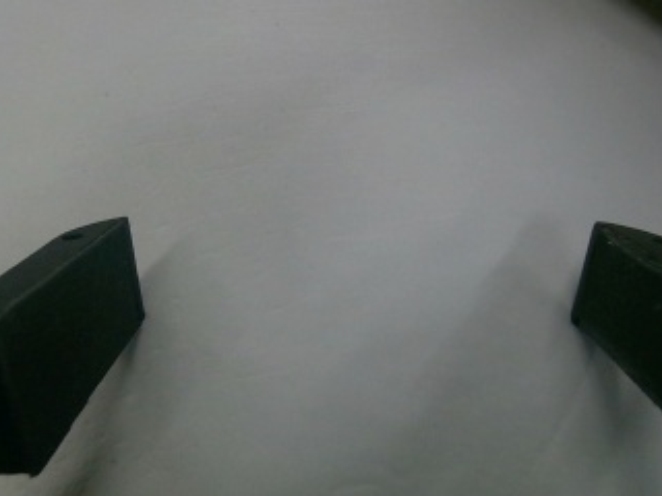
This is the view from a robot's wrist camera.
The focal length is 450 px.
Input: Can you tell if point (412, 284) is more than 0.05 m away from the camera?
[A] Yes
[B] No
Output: [A] Yes
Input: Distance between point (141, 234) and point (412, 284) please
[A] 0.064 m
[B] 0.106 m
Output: [A] 0.064 m
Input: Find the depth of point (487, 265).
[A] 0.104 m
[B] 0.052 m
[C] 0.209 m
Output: [A] 0.104 m
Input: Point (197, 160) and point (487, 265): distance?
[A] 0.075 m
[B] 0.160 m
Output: [A] 0.075 m
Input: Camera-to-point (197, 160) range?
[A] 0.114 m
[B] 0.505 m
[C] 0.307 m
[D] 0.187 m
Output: [A] 0.114 m
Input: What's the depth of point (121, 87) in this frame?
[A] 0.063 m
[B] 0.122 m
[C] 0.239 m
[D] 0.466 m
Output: [B] 0.122 m
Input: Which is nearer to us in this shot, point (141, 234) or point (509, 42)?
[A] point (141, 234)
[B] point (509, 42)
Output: [A] point (141, 234)
